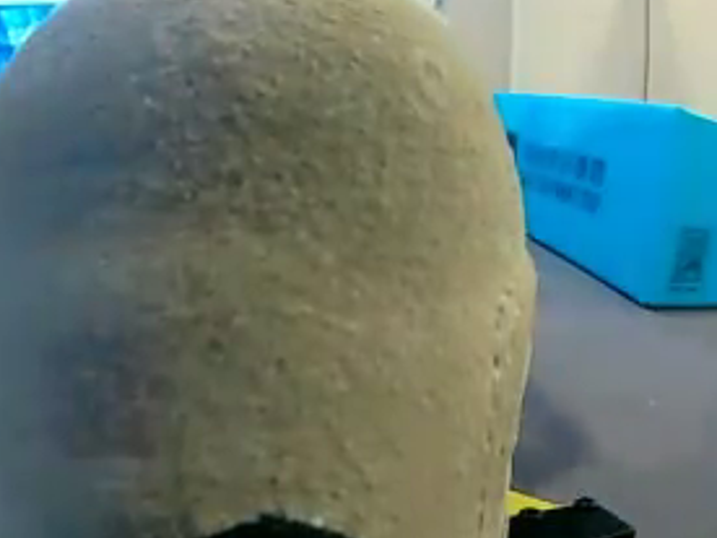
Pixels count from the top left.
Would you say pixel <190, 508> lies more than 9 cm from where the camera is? Nope
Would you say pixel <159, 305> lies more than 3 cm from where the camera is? Yep
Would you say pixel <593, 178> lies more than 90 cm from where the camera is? Nope
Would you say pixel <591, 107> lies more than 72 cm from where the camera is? Nope
